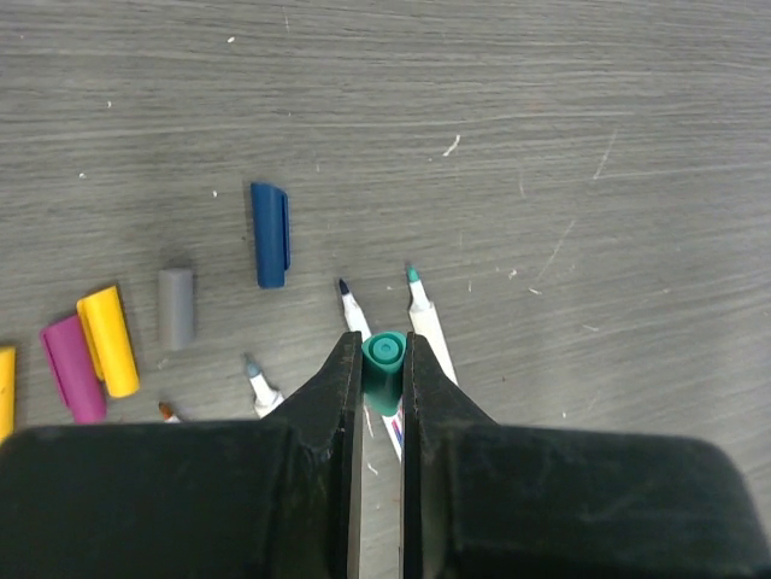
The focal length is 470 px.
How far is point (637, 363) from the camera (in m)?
0.292
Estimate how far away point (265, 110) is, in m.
0.187
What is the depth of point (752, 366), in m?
0.336
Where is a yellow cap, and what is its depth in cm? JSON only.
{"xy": [100, 313], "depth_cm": 17.0}
